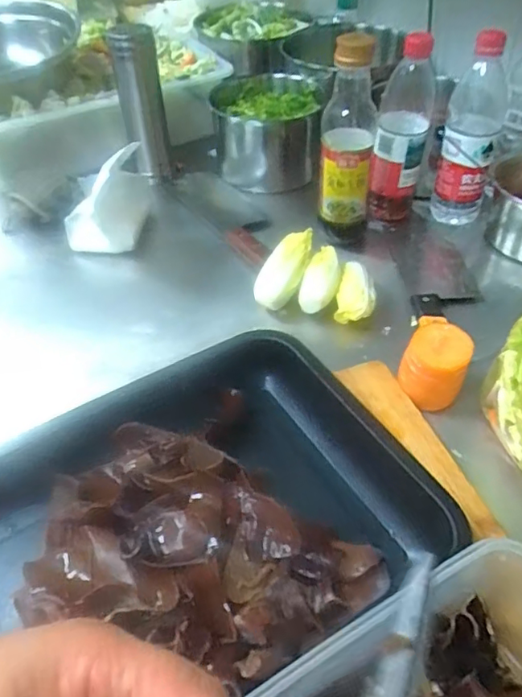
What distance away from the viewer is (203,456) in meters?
0.423

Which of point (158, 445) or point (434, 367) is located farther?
point (434, 367)

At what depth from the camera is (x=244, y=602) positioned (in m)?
0.379

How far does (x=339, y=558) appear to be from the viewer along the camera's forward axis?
15.85 inches

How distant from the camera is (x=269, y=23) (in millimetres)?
1092

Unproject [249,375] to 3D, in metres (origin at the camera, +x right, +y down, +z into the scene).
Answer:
(-0.010, 0.023, 0.491)

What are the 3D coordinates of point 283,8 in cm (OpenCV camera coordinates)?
(4.5, -67.2, 112.3)

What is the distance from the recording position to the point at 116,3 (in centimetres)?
132.2

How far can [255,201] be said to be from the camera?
0.857 m

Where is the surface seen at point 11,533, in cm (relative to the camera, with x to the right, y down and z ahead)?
(-19.0, 14.1, 43.4)

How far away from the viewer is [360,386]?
1.707 feet

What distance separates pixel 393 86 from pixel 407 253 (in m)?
0.221

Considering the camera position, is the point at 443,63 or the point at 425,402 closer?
the point at 425,402

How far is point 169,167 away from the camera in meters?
0.896

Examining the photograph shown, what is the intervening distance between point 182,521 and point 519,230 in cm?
57.6

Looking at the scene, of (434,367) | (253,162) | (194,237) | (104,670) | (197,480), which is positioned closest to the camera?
(104,670)

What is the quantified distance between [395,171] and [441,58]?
0.320 meters

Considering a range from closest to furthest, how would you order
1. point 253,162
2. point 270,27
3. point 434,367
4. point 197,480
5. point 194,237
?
point 197,480 → point 434,367 → point 194,237 → point 253,162 → point 270,27

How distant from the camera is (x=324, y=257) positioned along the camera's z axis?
2.142 feet

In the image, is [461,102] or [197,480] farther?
[461,102]

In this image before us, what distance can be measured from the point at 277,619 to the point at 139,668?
0.190 metres

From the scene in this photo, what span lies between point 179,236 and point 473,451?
482 millimetres

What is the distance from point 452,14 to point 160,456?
82.8cm
